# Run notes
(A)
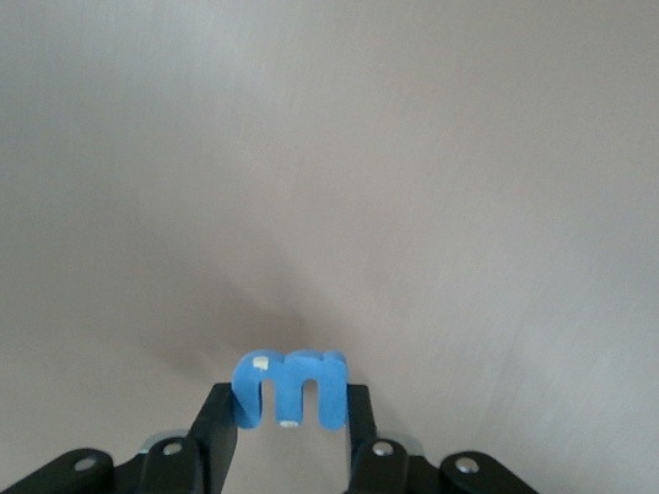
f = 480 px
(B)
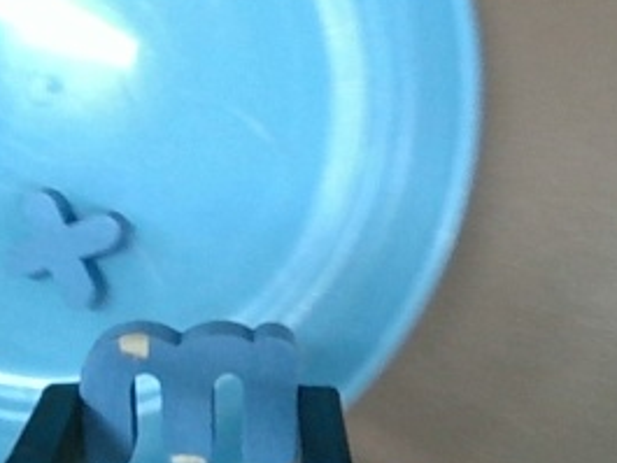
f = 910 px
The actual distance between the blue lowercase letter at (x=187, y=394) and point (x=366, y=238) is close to 0.08m.
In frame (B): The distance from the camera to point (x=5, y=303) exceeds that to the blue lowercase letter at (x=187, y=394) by 0.07m.
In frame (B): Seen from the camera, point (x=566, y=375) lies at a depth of 0.24m.
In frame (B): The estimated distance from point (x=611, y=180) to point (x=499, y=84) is 0.04m.
